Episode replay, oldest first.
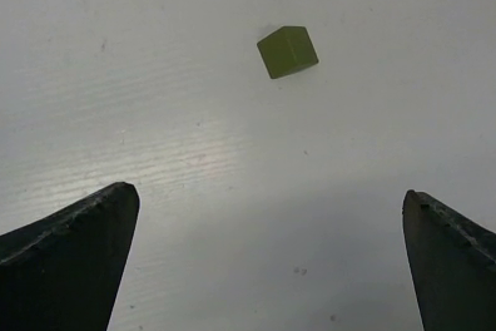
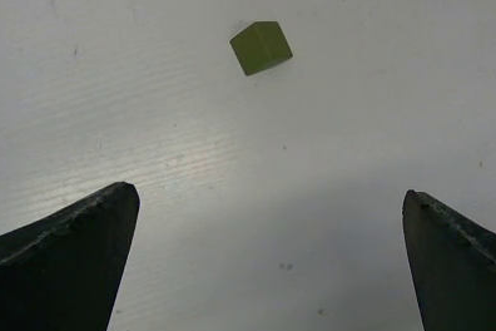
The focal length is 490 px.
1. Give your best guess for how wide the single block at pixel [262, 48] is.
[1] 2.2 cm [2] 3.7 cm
[2] 3.7 cm
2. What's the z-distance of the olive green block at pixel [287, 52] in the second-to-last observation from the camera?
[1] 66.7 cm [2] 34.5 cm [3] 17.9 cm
[2] 34.5 cm
